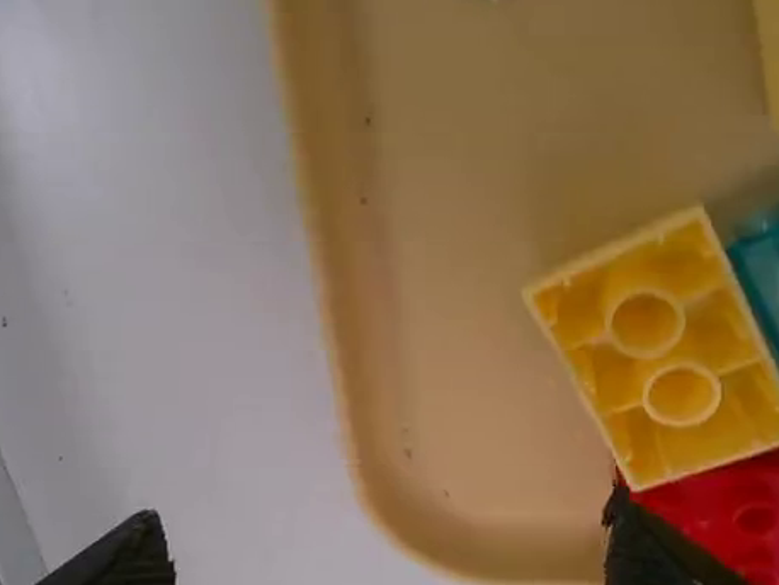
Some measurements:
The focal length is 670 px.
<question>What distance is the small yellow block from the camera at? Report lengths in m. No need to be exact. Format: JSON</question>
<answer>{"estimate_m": 0.12}</answer>
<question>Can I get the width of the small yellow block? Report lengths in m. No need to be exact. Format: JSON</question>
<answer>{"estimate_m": 0.03}</answer>
